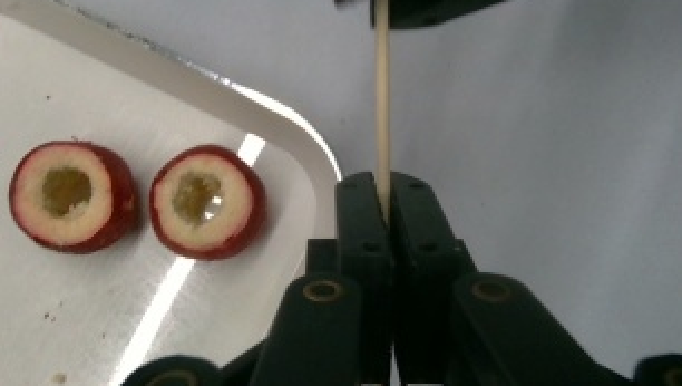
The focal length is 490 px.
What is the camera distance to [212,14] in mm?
151

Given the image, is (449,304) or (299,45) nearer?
(449,304)

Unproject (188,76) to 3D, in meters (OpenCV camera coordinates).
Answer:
(-0.043, -0.033, 0.134)

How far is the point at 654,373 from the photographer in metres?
0.058

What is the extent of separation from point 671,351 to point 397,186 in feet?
0.372

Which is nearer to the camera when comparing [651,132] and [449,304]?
[449,304]

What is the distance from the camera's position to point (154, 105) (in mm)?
144

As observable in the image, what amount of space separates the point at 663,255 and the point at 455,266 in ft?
0.363

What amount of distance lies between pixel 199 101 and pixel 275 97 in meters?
0.023

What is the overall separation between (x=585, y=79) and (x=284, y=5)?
0.324 feet

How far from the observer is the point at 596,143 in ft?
0.502

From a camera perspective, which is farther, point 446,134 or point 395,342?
point 446,134

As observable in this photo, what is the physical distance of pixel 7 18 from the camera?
14.4cm

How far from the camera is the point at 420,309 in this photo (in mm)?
76

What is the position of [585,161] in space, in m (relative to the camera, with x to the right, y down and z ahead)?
(0.076, -0.010, 0.152)

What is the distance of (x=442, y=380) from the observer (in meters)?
0.079

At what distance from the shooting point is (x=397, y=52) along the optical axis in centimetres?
15.3
